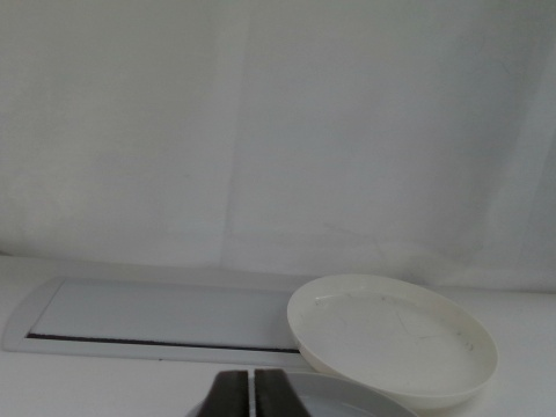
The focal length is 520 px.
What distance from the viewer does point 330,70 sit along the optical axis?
48.9 centimetres

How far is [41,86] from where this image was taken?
19.22 inches

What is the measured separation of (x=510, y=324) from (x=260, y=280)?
25.6cm

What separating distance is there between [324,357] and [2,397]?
244mm

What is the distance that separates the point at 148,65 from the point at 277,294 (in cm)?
25.3

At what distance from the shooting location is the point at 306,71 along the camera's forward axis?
0.49m

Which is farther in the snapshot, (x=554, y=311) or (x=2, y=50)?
(x=554, y=311)

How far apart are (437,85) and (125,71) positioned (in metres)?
0.29

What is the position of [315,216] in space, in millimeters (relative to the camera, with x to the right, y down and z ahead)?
(40, 8, 556)

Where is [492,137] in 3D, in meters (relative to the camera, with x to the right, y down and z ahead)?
(0.215, -0.071, 0.528)

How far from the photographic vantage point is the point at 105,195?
0.54 m

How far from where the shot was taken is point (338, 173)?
1.758 ft

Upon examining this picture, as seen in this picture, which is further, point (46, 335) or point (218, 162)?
point (218, 162)

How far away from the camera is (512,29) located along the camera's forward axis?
0.48 metres

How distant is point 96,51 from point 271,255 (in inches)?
10.54

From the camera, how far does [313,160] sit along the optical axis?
0.53 meters

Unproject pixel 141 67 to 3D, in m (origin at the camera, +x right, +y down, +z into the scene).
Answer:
(-0.125, -0.129, 0.481)

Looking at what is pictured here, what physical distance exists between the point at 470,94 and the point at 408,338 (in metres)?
0.24

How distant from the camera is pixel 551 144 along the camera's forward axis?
53.5 centimetres

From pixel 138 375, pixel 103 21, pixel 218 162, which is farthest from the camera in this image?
pixel 218 162

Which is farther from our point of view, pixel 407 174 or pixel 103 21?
pixel 407 174

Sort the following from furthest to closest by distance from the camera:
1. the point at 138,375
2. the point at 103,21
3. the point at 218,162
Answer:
the point at 218,162 > the point at 103,21 > the point at 138,375

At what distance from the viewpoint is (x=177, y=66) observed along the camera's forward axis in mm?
481
